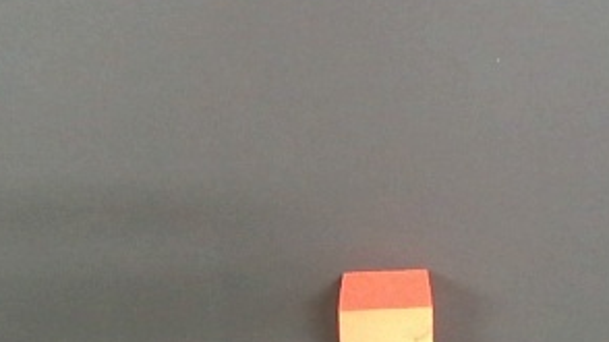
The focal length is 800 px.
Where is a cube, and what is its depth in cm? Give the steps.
Location: (384, 311)
Opposite edges: (341, 335), (432, 332)
Size in pixels = sqrt((432 - 341)^2 + (335 - 332)^2) = 91 px
Real size: about 5.9 cm
Distance = focal length * real size / size in pixels = 800 * 5.9 / 91 = 51.9 cm
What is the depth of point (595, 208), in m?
0.559
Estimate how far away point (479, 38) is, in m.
0.535
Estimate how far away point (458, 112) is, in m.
0.546
